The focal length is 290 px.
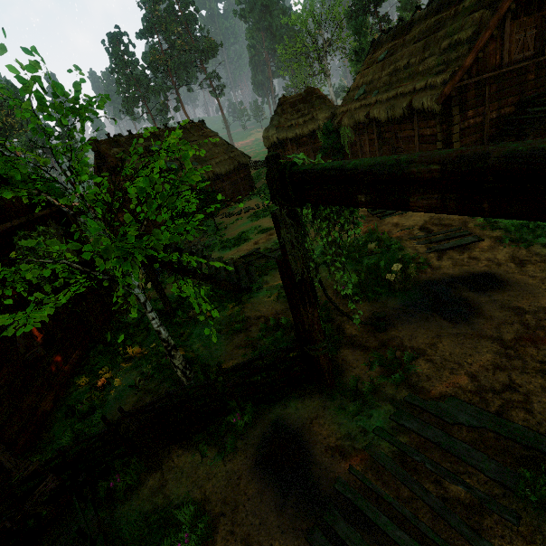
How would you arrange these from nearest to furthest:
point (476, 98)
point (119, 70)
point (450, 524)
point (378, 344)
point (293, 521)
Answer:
1. point (450, 524)
2. point (293, 521)
3. point (378, 344)
4. point (476, 98)
5. point (119, 70)

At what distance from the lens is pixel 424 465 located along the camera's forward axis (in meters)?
3.54

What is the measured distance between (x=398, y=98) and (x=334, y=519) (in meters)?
18.2

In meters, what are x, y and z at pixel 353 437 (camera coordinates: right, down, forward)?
(1.11, 2.29, 4.06)

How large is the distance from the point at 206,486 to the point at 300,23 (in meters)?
68.5

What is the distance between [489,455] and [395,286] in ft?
12.1

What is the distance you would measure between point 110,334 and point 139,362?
238 centimetres

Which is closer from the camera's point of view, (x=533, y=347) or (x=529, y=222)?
(x=533, y=347)

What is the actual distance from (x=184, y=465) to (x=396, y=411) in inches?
125

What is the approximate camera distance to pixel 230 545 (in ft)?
10.8

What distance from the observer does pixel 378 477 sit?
11.7ft

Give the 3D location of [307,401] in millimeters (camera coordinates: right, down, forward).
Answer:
(568, 2105, 4759)

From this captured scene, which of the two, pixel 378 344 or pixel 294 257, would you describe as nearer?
pixel 294 257

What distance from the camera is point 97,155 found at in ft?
69.5

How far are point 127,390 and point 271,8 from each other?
288ft

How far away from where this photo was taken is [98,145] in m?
20.6

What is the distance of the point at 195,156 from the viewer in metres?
24.9

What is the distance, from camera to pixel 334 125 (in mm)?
22981

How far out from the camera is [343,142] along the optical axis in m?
23.2

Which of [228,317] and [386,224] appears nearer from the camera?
[228,317]

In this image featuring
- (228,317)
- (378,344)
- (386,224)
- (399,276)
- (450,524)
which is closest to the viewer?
(450,524)

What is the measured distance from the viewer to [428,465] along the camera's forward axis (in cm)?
352

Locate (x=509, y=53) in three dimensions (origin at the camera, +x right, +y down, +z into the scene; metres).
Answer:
(10.32, -9.58, 12.67)
